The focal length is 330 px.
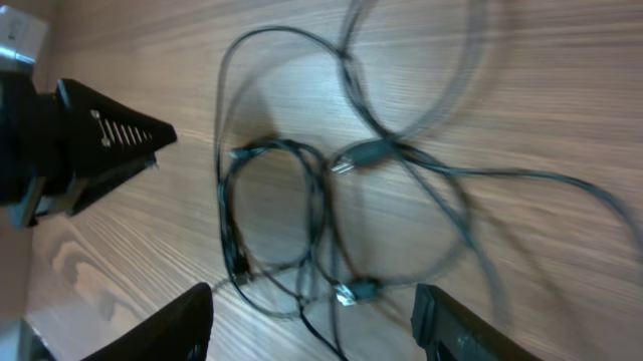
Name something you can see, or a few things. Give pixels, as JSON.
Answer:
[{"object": "cables", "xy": [367, 151]}]

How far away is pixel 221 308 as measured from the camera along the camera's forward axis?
1.049 feet

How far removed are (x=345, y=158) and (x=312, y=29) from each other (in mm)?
112

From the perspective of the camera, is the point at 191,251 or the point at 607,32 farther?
the point at 191,251

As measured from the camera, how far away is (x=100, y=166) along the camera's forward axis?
0.20 m

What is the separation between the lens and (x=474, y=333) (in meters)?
0.07

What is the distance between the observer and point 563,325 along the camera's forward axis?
172mm

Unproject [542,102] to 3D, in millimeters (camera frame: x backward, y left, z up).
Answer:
(-180, -125, 43)

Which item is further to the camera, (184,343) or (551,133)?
(551,133)

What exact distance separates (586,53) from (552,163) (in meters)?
0.06

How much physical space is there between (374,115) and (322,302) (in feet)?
0.49

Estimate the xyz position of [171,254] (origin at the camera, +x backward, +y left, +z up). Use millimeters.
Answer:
(-367, 166, -85)

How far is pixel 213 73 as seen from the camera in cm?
33.5

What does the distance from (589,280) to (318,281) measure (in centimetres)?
16.9

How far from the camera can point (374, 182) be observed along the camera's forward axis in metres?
0.23

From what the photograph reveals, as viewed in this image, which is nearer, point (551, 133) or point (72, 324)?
point (551, 133)

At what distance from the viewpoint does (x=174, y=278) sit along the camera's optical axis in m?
0.36

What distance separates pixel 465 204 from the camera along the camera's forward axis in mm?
201
